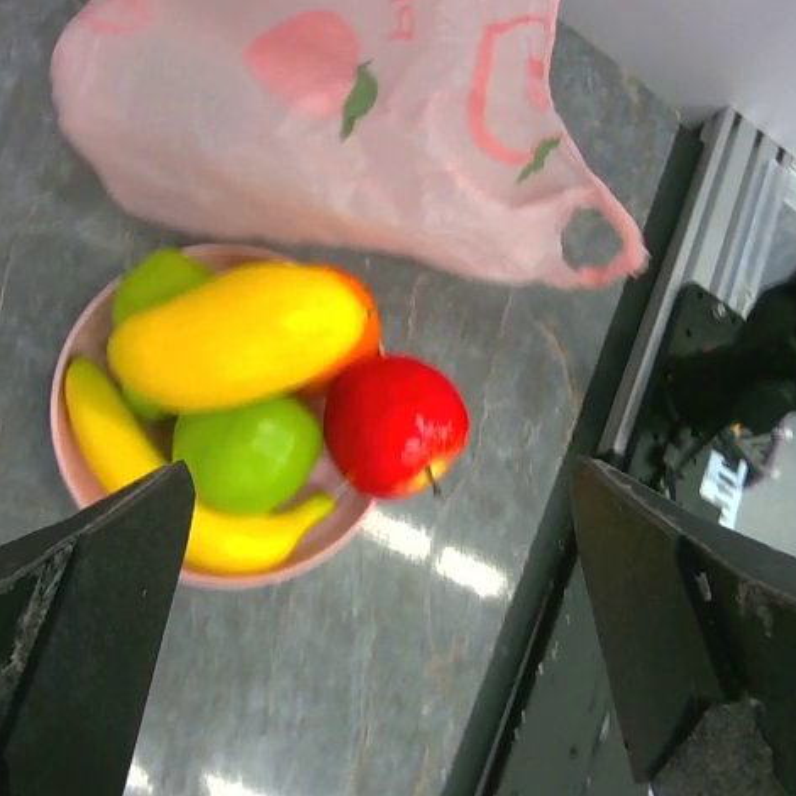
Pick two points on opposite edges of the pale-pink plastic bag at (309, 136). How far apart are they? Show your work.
Actual span ≈ 25.8 cm
Endpoints: (68, 136), (568, 136)
Span in the image = 568 − 68 = 500 px
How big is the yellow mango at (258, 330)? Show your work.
Actual span ≈ 11.2 cm
Endpoints: (132, 389), (351, 288)
Span in the image = √((351 − 132)² + (389 − 288)²) = 241 px
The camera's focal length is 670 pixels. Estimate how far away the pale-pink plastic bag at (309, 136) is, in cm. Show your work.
Distance = focal length × actual span / span in the image = 670 × 25.8 / 500 = 34.6 cm
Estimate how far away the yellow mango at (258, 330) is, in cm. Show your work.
Distance = focal length × actual span / span in the image = 670 × 11.2 / 241 = 31.1 cm
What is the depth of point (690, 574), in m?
0.092
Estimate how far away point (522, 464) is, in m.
0.480
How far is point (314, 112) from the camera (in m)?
0.325
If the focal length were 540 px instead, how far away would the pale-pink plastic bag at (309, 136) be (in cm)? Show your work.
Distance = focal length × actual span / span in the image = 540 × 25.8 / 500 = 27.9 cm
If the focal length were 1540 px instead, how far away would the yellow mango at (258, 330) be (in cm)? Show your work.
Distance = focal length × actual span / span in the image = 1540 × 11.2 / 241 = 71.6 cm
